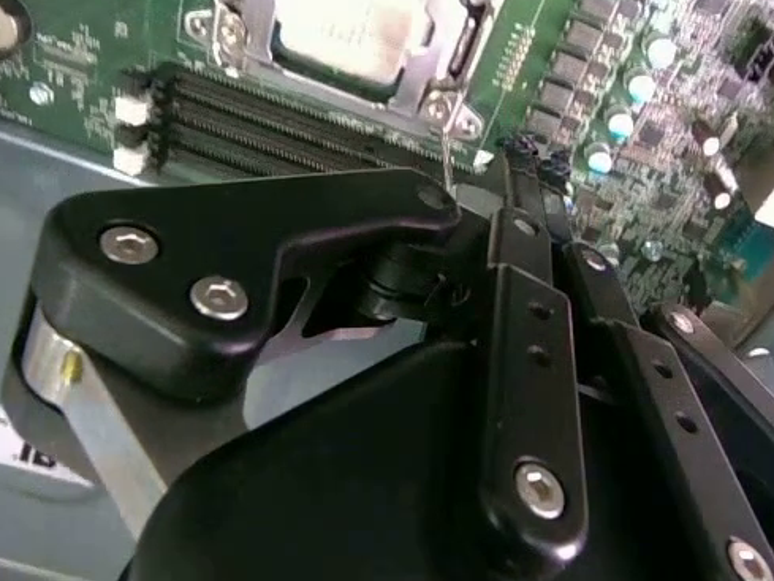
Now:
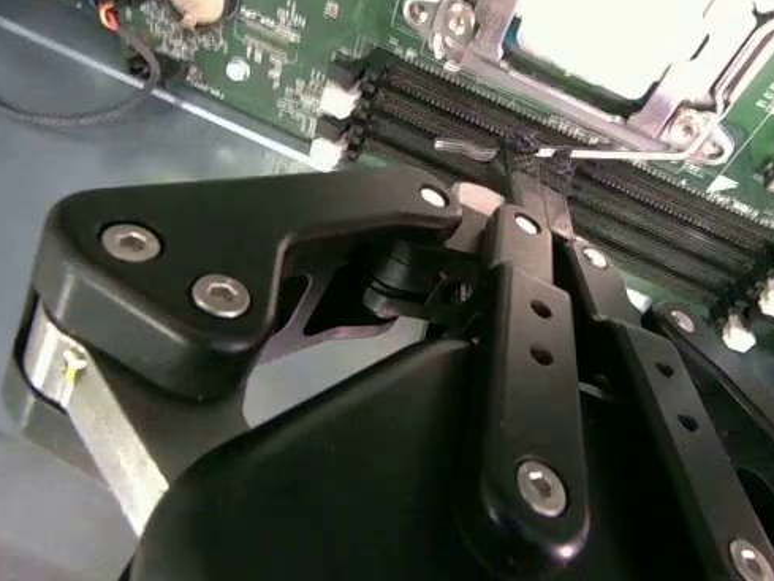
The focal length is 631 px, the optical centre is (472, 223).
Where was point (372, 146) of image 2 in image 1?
[177, 154]
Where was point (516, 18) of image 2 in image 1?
[277, 22]
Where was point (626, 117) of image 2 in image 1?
[385, 103]
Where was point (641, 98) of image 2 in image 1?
[394, 84]
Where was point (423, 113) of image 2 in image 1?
[215, 117]
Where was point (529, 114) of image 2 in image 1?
[310, 111]
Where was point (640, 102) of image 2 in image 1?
[394, 87]
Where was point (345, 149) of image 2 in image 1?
[148, 157]
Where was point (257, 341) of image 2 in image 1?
on the gripper
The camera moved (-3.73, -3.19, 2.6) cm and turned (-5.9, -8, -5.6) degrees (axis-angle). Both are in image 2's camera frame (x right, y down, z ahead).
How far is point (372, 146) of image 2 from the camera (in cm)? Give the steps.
In image 1: (177, 154)
Lens distortion: small
Without the rotation = (177, 154) rotated by (5.9, 8, 5.6) degrees = (285, 69)
Disparity in x = 285 − 372 = -87 px
Pixels from centre = 285 − 472 = -187 px
Depth = (focal length × move right − pixels from centre × move ahead) ÷ disparity = (631 × (-3.73) − (-187) × 2.6) ÷ (-87) = (-2353.63 − (-486.2)) ÷ (-87) = -1867.43 ÷ (-87) = 21.5 cm
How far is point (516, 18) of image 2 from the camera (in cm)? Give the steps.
In image 1: (277, 22)
Lens distortion: small
Without the rotation = (277, 22) rotated by (5.9, 8, 5.6) degrees = (388, -59)
Disparity in x = 388 − 516 = -128 px
Pixels from centre = 388 − 472 = -84 px
Depth = (focal length × move right − pixels from centre × move ahead) ÷ disparity = (631 × (-3.73) − (-84) × 2.6) ÷ (-128) = (-2353.63 − (-218.4)) ÷ (-128) = -2135.23 ÷ (-128) = 16.7 cm
